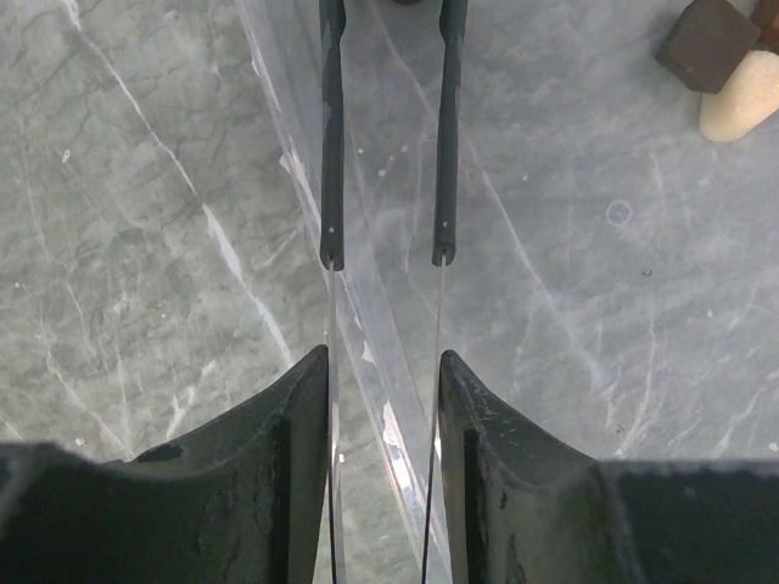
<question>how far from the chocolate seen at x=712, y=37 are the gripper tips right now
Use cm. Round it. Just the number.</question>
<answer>17</answer>
